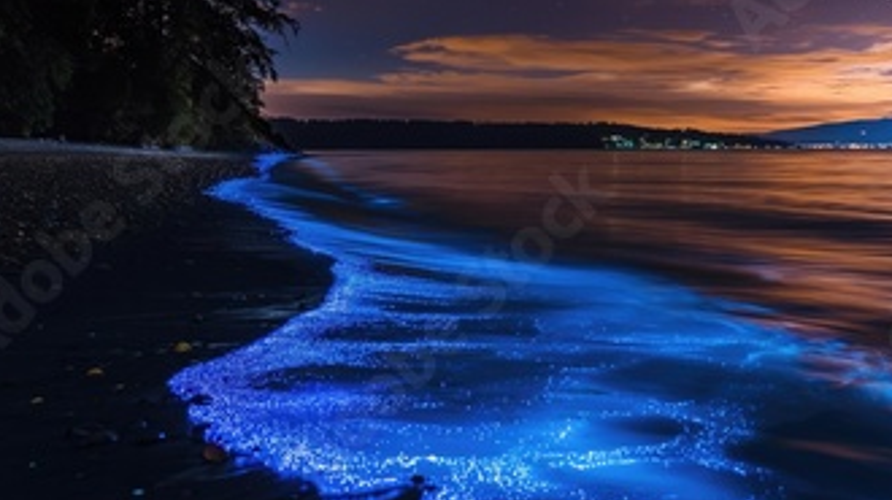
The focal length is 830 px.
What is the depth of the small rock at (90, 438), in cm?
397.3
